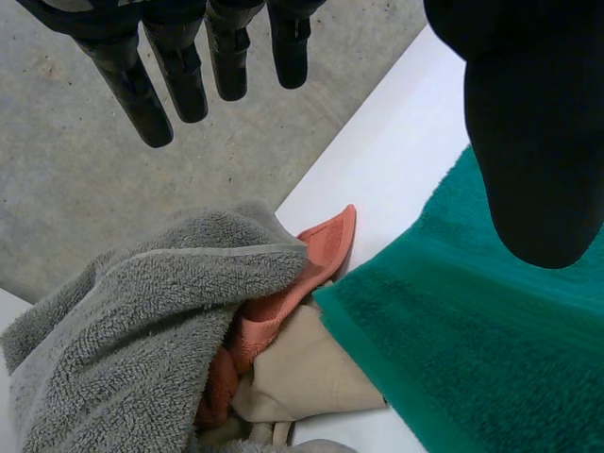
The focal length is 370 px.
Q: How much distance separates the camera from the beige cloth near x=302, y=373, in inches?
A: 9.7 inches
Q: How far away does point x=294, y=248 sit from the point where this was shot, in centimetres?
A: 30.8 centimetres
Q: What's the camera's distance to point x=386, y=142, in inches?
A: 18.7 inches
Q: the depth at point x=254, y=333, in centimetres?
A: 27.6 centimetres
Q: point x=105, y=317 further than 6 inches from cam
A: yes
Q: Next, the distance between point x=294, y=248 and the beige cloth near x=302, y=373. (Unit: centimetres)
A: 10.1 centimetres
